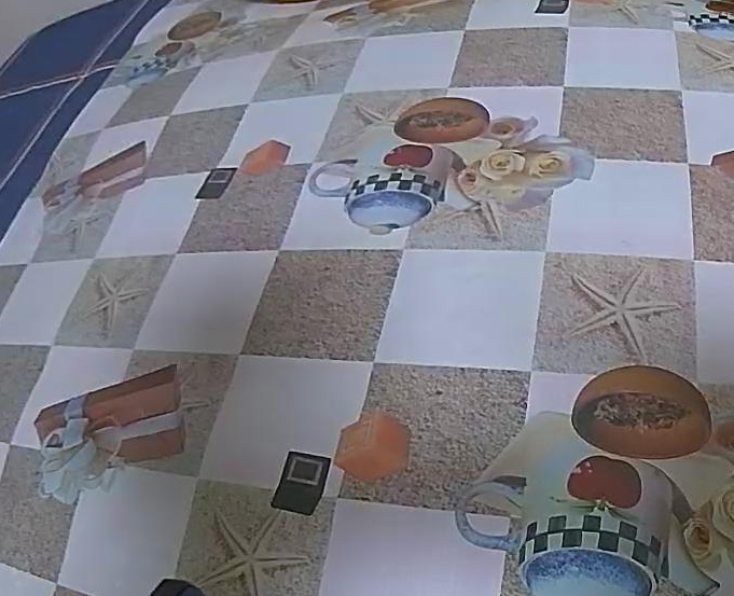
Query: Tell me how far into the scene the point at x=573, y=73 sits, measured from the camera. Use meters. Return JSON.
Result: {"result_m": 0.360}
Query: the depth at the worktop at x=423, y=300 (meters)? Return JSON.
Result: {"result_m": 0.294}
Query: Compute the norm of the vector from the point at x=69, y=181 to the worktop at x=423, y=300. Use meters. Return JSON.
Result: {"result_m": 0.306}
Query: From where the camera stands, is the point at x=146, y=462 or the point at x=240, y=207 closer? Return JSON.
Result: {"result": "point at x=146, y=462"}
Query: So which is further, the point at x=473, y=114 or the point at x=69, y=181? Return JSON.
Result: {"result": "point at x=69, y=181"}
Query: Is the separation between the point at x=24, y=494 and the camera under 0.1 meters? Return JSON.
Result: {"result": false}
